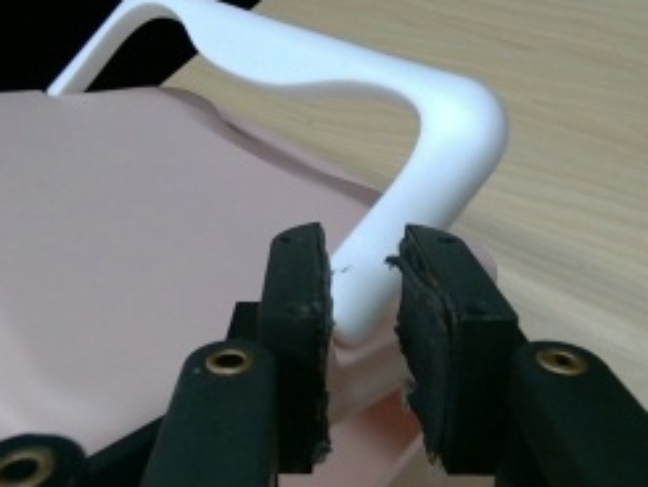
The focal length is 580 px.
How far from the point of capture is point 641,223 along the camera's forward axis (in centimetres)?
34.7

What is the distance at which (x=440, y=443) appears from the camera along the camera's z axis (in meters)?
0.079

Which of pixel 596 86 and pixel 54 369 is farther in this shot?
pixel 596 86

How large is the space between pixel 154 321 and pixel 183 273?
25 mm

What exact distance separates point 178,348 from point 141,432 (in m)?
0.046

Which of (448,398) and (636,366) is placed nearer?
(448,398)

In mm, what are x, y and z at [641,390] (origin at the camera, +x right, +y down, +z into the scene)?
(160, 74, 292)

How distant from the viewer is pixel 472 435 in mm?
77

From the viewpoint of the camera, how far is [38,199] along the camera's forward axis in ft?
0.565

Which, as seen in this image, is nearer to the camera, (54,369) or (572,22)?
(54,369)

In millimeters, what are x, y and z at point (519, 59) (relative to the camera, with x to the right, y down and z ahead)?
(160, -151, 470)

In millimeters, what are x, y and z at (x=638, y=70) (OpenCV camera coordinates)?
(232, -128, 423)

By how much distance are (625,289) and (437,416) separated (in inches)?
11.42

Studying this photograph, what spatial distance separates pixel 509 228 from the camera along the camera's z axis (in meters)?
0.374

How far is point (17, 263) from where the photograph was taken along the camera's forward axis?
0.458ft

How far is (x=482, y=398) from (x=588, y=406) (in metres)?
0.016

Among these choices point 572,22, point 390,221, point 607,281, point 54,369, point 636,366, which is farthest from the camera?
point 572,22

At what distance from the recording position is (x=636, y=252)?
337 millimetres

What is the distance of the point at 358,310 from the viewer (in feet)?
0.365

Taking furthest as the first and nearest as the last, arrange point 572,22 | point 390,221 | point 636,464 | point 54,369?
point 572,22
point 390,221
point 54,369
point 636,464

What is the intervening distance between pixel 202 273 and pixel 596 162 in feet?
1.065

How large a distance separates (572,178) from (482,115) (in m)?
0.281

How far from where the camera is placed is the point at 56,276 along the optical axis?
13.7 centimetres
